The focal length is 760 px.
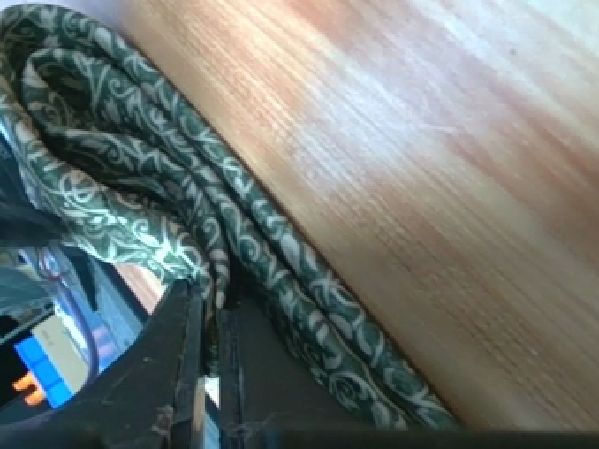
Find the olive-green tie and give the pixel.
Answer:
(103, 142)

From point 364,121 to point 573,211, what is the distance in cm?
3.0

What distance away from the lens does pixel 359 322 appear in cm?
12.6

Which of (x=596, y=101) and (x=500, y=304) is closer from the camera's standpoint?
(x=596, y=101)

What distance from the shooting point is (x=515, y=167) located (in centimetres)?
7.6

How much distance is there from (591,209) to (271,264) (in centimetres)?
7.1

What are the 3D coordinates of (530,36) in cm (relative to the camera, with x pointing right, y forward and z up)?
(1.9, 6.5, 1.6)

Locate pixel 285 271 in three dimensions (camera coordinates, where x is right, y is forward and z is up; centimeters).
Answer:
(-0.3, 13.4, -0.8)

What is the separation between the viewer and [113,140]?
0.15 meters

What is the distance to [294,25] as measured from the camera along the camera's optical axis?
0.10 meters

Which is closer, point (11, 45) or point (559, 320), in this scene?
point (559, 320)

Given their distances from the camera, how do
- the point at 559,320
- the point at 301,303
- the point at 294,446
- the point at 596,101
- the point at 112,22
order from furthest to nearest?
the point at 112,22, the point at 301,303, the point at 559,320, the point at 596,101, the point at 294,446

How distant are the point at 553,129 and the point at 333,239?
57mm

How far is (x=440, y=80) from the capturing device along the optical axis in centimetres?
7.8

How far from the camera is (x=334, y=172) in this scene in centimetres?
10.9

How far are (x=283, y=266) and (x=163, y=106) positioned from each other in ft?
0.13

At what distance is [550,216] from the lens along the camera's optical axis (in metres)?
0.08

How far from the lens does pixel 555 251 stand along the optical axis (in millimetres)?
78
